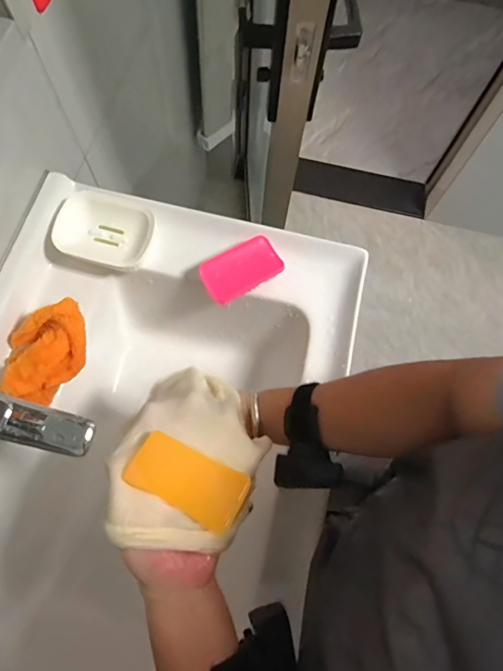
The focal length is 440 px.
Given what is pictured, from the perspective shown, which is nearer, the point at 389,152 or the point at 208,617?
the point at 208,617

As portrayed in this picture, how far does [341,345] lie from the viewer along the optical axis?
600 mm

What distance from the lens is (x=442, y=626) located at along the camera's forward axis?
23.2cm

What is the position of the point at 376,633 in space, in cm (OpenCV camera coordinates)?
(7.7, 18.3, 26.8)

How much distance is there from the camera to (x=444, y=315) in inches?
57.66

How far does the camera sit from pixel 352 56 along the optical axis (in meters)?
1.746

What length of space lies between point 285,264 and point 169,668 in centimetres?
47.8

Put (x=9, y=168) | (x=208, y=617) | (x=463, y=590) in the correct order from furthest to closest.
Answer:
(x=9, y=168) > (x=208, y=617) > (x=463, y=590)

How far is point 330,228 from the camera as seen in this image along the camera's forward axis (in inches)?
63.68

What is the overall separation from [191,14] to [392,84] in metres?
1.101

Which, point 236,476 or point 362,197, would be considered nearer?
point 236,476

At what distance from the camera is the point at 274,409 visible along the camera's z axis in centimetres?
50.7

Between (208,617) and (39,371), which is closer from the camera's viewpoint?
(208,617)

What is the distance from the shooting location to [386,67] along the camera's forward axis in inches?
69.20

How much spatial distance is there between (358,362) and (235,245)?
86.3cm

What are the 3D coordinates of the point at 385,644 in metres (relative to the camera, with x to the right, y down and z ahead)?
(0.079, 0.181, 0.257)

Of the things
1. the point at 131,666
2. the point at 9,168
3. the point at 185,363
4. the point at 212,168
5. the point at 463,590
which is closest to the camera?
the point at 463,590

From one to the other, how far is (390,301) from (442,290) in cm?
20.1

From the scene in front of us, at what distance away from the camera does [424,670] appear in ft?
0.743

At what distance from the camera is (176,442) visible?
409mm

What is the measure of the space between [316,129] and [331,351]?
1.476 m

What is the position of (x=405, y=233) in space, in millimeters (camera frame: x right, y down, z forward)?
(585, -385, 1656)

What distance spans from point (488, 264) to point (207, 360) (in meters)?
1.366
